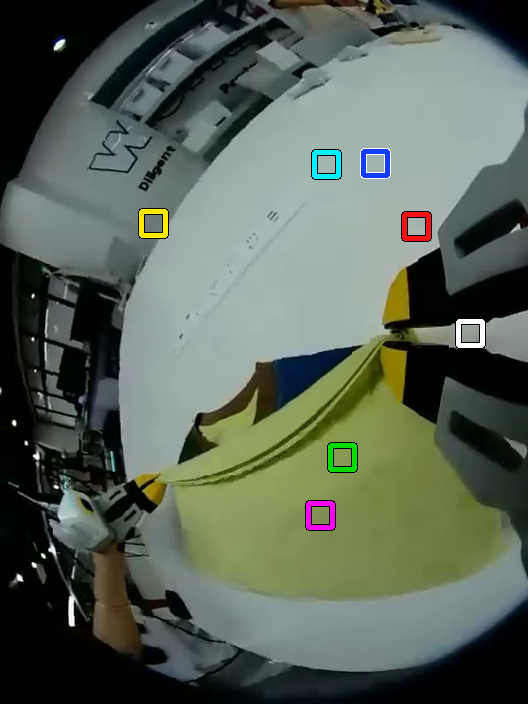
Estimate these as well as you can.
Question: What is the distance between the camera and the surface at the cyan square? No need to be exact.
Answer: About 221 millimetres

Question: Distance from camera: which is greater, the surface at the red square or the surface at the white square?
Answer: The surface at the red square

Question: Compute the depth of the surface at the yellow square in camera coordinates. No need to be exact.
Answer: About 1979 millimetres

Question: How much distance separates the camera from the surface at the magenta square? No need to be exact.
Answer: About 130 millimetres

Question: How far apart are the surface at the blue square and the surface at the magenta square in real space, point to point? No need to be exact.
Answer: About 317 millimetres

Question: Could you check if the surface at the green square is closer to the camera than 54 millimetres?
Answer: No

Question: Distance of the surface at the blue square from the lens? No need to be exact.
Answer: About 171 millimetres

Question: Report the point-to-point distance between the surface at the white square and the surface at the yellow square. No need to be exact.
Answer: About 2634 millimetres

